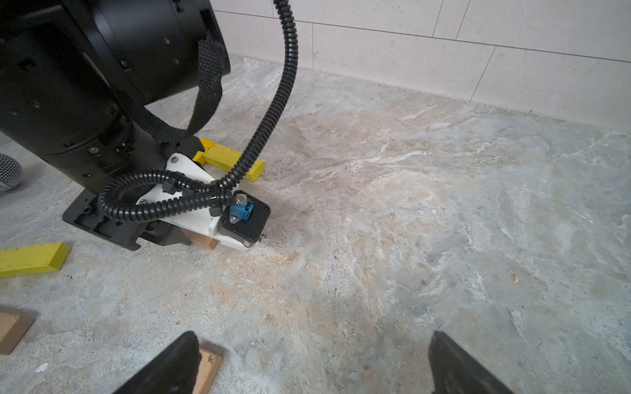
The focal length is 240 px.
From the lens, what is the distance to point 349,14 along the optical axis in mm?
447

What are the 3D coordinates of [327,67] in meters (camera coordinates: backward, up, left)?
(-0.523, 0.260, -0.024)

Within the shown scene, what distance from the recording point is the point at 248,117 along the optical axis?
0.43m

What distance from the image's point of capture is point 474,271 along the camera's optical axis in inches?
9.37

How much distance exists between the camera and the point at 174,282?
24.1cm

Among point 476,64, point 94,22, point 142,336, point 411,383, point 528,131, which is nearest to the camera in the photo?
point 94,22

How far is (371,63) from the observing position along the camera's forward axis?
47.7 centimetres

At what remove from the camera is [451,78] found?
0.43 m

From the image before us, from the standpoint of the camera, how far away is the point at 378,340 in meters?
0.20

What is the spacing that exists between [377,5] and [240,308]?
19.14 inches

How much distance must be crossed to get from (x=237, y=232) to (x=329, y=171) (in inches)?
6.91

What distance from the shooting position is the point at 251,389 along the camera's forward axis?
0.602 feet

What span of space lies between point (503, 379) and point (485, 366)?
0.01 meters

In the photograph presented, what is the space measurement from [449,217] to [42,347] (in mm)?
432

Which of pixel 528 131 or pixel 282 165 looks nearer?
pixel 282 165

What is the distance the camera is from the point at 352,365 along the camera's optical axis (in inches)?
7.54

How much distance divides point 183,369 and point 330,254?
0.613 ft

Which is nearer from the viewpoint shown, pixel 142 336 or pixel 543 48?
pixel 142 336

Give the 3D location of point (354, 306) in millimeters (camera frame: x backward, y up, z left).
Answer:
(-221, -97, -36)

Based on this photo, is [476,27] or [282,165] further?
[476,27]

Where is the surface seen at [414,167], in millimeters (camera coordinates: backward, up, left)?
(-332, 37, -137)

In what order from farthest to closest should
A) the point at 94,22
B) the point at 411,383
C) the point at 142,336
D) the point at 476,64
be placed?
the point at 476,64 > the point at 142,336 > the point at 411,383 > the point at 94,22

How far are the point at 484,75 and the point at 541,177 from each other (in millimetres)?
192
